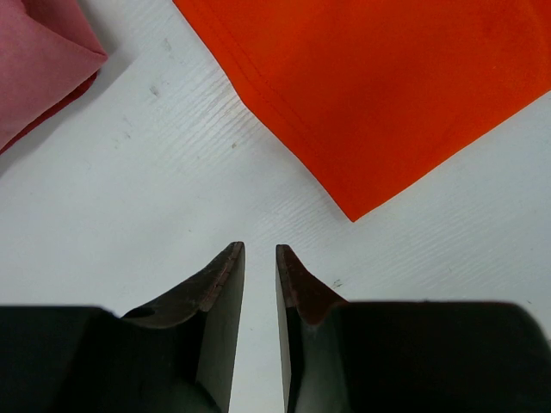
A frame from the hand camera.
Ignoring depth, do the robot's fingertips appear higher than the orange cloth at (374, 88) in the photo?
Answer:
No
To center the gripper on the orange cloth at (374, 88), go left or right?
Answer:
Right
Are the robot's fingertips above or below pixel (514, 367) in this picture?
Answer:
Above
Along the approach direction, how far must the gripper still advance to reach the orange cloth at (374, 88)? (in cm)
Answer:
10.6 centimetres
